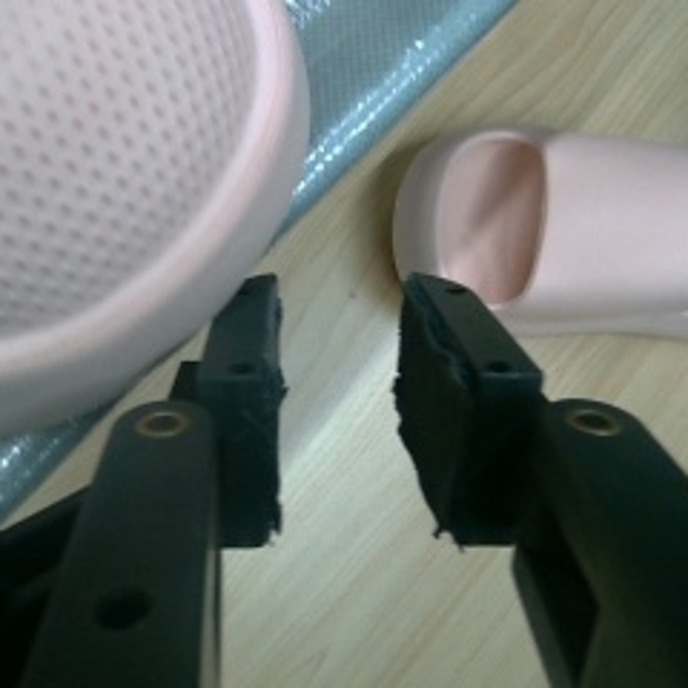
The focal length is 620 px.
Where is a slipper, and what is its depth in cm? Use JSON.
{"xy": [586, 227], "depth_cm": 27.2}
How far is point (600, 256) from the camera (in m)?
0.273
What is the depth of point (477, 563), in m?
0.320
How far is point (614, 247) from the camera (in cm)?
27.2
